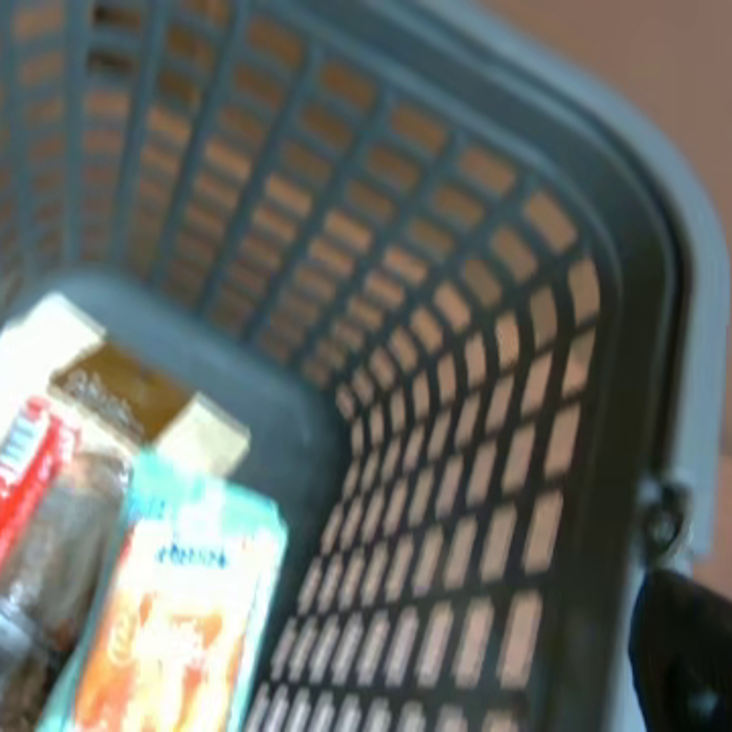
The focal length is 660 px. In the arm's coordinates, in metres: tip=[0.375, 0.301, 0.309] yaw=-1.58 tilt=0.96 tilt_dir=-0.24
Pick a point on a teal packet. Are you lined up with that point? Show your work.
Teal packet: pixel (155, 678)
Spot straight below the gripper: (129, 657)
Gap right in the picture ≈ 0.009 m
Gap up in the picture ≈ -0.006 m
Picture right, in the arm's axes = (cos(yaw), sin(yaw)) = (cos(-1.58), sin(-1.58)) = (-0.009, -1.000)
Picture up, in the arm's axes = (-sin(yaw), cos(yaw)) = (1.000, -0.009)
Move = gap right × picture right + gap up × picture up = 0.009 × (-0.009, -1.000) + (-0.006) × (1.000, -0.009) = (-0.006, -0.009) m
Goal = tip + move = (0.375, 0.301) + (-0.006, -0.009) = (0.369, 0.292) m
Distance to move = √((-0.006)² + (-0.009)²) = 0.011 m
Lined up (within 0.02 m)? 0.011 < 0.02, so yes
